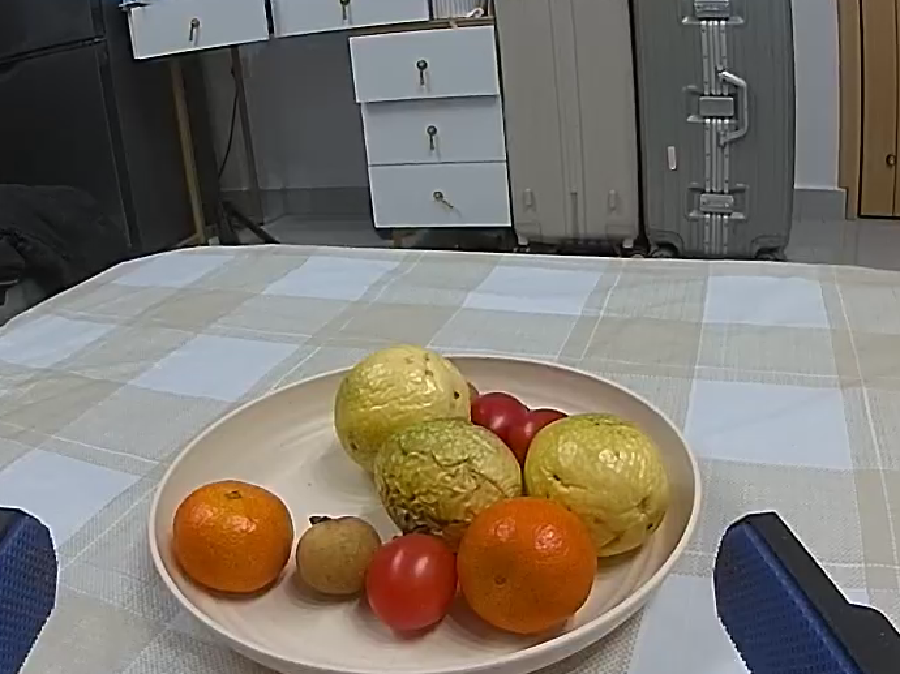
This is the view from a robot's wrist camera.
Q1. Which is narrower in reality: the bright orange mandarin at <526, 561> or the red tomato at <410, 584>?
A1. the red tomato

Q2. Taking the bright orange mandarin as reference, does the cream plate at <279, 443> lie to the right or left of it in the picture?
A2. left

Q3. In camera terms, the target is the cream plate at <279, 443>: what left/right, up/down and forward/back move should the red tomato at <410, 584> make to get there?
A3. left: 5.6 cm / up: 2.5 cm / forward: 11.5 cm

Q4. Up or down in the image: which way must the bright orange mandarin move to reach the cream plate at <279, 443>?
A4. up

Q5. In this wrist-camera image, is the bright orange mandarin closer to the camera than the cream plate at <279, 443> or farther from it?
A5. closer

